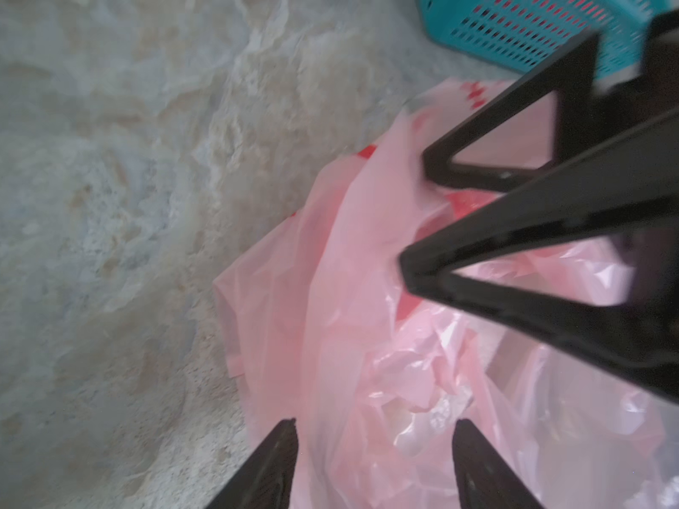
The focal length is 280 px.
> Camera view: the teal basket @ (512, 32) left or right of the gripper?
right
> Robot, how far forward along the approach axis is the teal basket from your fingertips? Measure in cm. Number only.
27.4
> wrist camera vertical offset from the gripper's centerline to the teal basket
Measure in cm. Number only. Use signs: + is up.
15.0
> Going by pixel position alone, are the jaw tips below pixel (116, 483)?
no
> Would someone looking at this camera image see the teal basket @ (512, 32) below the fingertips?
no
